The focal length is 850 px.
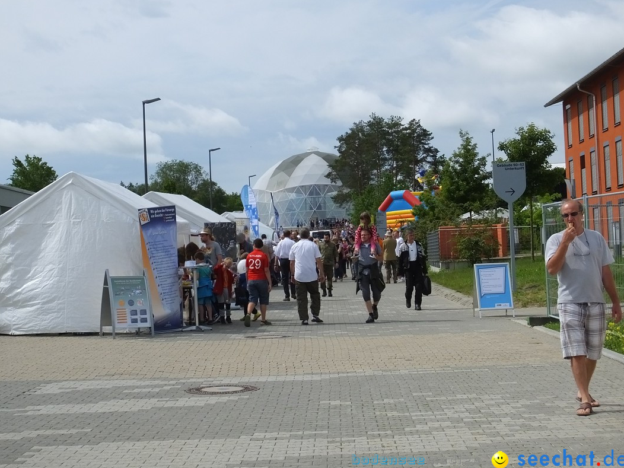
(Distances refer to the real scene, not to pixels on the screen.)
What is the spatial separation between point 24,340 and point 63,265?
63.0 inches

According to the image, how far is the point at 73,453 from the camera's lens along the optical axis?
6284mm

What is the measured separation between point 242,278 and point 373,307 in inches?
146

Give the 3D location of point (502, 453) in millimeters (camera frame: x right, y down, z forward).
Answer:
(1297, 1492, 5775)

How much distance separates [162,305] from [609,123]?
121 feet

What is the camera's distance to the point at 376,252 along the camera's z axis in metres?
16.6

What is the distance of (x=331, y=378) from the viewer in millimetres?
9662

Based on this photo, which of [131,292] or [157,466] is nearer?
[157,466]

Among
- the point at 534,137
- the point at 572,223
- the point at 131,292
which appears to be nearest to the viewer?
the point at 572,223

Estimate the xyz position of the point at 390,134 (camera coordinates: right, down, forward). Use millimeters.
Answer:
(7376, -9352, 79730)

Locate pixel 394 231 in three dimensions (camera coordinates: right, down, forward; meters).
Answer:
(3.70, -0.13, 38.23)

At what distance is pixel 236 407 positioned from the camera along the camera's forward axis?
26.2ft

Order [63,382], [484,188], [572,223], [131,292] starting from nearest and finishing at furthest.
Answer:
[572,223] < [63,382] < [131,292] < [484,188]

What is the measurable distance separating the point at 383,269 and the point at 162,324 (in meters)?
26.6

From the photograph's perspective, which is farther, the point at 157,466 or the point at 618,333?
the point at 618,333

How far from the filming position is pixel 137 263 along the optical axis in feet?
54.2

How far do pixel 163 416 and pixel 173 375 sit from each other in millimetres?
2705

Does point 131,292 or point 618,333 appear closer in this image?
point 618,333

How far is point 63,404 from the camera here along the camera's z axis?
27.7 feet

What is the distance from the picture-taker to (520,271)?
25.9 meters

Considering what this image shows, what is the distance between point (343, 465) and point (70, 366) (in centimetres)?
680

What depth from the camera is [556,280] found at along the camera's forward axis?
1401 centimetres

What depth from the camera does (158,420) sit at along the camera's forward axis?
7.49 metres
